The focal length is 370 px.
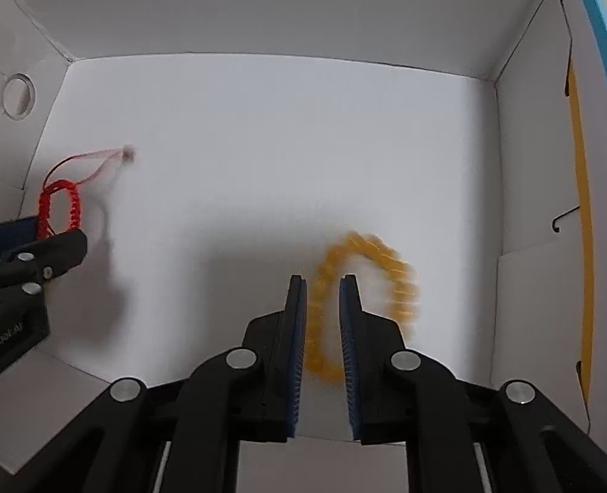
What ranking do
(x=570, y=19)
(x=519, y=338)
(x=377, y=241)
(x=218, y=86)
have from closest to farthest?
(x=570, y=19)
(x=519, y=338)
(x=377, y=241)
(x=218, y=86)

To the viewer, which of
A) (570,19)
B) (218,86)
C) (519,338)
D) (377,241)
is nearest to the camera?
(570,19)

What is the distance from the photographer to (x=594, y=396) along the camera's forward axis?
8.3cm

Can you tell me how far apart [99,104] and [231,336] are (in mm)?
183

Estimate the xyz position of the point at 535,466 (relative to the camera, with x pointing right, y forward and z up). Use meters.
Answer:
(0.037, 0.045, -0.039)

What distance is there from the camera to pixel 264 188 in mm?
199

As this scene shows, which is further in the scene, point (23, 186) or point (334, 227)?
point (23, 186)

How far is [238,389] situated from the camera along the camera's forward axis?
7.5cm

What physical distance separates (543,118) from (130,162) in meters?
0.23

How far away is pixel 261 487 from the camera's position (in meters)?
0.19

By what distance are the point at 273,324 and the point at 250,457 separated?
13.7 cm

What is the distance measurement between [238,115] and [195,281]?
0.10 meters

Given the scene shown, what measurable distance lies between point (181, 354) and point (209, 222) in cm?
7.4

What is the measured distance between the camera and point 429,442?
55 mm

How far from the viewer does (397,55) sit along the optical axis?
19.5 centimetres

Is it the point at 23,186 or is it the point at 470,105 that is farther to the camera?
the point at 23,186

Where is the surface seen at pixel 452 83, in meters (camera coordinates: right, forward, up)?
(0.092, 0.199, 0.098)

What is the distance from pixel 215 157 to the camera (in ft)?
0.67

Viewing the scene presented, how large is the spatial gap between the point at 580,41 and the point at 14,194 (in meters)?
0.34

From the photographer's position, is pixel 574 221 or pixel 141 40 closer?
pixel 574 221

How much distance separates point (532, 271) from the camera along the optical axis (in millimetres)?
143

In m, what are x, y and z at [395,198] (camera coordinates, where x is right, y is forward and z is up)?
(0.049, 0.192, 0.025)

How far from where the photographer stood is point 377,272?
186mm
